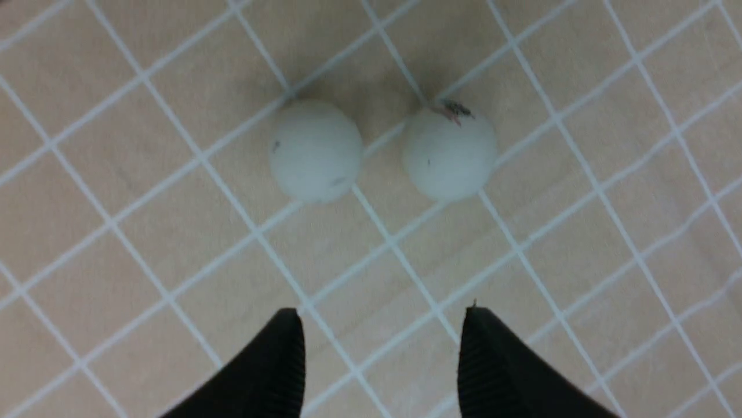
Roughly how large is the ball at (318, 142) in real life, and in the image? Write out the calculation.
Actual size ≈ 4.0 cm
Edge pixels: (305, 202), (328, 103)
Size in the image = sqrt((328 - 305)^2 + (202 - 103)^2) = 102 px
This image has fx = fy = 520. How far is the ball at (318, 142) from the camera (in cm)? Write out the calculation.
Distance from the camera = focal length * actual size / size in the image = 520 * 4.0 / 102 = 20.4 cm
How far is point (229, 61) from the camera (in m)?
0.226
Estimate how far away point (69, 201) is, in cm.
22.6
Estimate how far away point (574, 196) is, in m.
0.251
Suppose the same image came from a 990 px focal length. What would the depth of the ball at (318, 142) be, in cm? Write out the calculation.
Distance from the camera = focal length * actual size / size in the image = 990 * 4.0 / 102 = 38.8 cm
